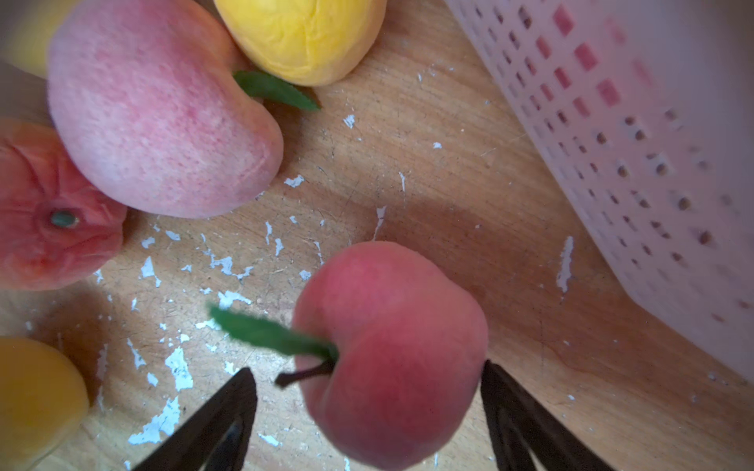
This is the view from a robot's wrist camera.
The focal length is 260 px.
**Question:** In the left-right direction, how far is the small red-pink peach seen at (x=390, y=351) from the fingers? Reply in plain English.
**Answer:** With respect to the gripper tips, the lateral displacement of the small red-pink peach seen at (x=390, y=351) is 0.6 cm right.

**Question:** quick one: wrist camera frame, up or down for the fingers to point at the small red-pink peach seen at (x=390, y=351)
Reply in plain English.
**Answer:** Pointing the TCP at the small red-pink peach seen at (x=390, y=351) means moving it in the image up.

